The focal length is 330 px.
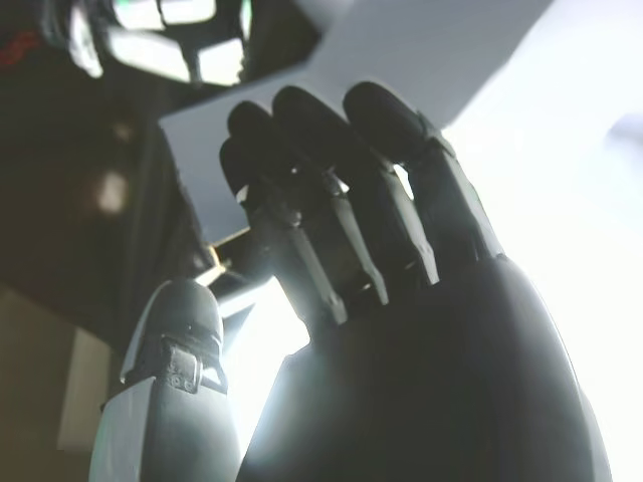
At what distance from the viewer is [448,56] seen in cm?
18.9

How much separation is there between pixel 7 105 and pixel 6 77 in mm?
54

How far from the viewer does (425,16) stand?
216 mm

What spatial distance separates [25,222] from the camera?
0.738 m

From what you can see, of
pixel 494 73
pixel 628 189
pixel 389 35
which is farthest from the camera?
pixel 628 189

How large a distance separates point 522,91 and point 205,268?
1.436 ft

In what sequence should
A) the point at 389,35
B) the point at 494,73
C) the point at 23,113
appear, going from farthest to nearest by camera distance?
the point at 23,113 → the point at 389,35 → the point at 494,73

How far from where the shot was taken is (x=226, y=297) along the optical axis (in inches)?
23.18

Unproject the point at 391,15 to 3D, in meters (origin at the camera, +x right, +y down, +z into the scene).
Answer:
(0.035, -0.178, 0.242)

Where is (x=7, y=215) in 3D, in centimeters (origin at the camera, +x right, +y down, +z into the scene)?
(-75.2, -9.2, 72.1)

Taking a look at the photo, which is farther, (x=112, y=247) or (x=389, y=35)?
(x=112, y=247)

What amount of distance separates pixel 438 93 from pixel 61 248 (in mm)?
946

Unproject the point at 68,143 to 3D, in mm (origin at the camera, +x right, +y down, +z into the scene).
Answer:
(-598, -247, 708)

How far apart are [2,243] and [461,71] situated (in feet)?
3.339

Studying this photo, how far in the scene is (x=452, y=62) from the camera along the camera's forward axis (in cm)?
18.6

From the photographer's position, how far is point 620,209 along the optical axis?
0.327 metres

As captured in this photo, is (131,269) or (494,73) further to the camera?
(131,269)

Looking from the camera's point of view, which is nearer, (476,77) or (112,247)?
(476,77)

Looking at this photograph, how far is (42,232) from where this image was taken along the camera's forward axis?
29.83 inches

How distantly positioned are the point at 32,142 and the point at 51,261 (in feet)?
0.916

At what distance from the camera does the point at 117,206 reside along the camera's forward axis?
0.789 meters

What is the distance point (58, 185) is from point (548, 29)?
36.89 inches

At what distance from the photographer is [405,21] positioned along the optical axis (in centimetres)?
22.8
